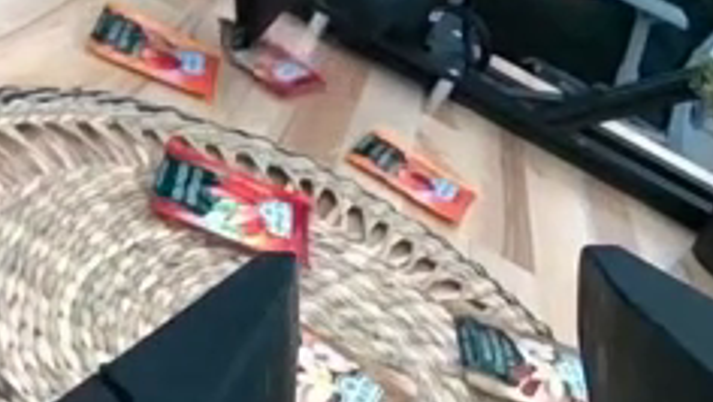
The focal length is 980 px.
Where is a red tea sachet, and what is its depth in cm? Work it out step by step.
Location: (206, 194)
Edge pixels: (157, 172), (305, 232)
Size in the image = √((305 - 157)² + (232 - 172)²) = 160 px
Physical size ≈ 7.4 cm
Depth = focal length × physical size / size in the image = 980 × 7.4 / 160 = 45.3 cm
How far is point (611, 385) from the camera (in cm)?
9.5
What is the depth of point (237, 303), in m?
0.091
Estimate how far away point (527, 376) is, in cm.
44.9
